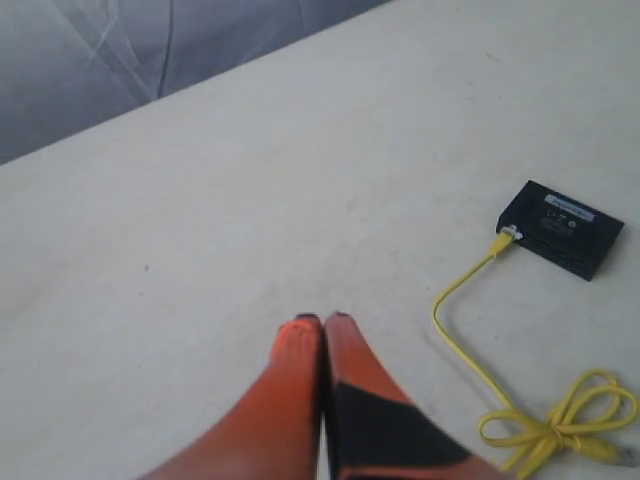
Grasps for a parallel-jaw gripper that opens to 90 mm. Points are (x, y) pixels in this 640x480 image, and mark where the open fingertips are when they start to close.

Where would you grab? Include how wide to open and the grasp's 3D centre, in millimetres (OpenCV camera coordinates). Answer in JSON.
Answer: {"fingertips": [[465, 260], [499, 279]], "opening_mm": 30, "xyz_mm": [137, 43, 413]}

